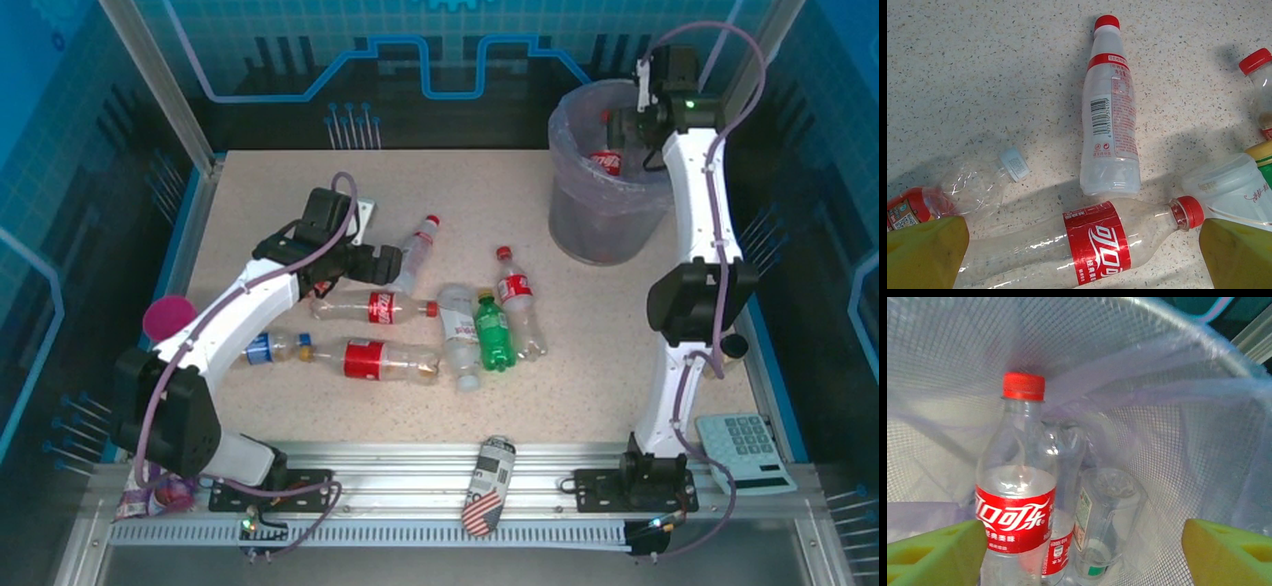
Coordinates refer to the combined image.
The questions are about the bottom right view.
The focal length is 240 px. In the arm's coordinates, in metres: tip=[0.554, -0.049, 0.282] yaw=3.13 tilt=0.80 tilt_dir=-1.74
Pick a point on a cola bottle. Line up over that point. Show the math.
Cola bottle: at (1016, 495)
Where the gripper would land: (1059, 527)
Offset right in the picture: about -0.035 m
Offset up in the picture: about 0.022 m
Picture right, in the arm's axes = (cos(yaw), sin(yaw)) = (cos(3.13), sin(3.13)) = (-1.000, 0.012)
Picture up, in the arm's axes = (-sin(yaw), cos(yaw)) = (-0.012, -1.000)
Move = offset right * picture right + offset up * picture up = -0.035 * (-1.000, 0.012) + 0.022 * (-0.012, -1.000) = (0.035, -0.022) m
Goal = tip + move = (0.554, -0.049) + (0.035, -0.022) = (0.589, -0.071) m
Distance to move = sqrt(0.035^2 + (-0.022)^2) = 0.041 m
Lined up to begin with (within 0.02 m)? 0.041 >= 0.02, so no
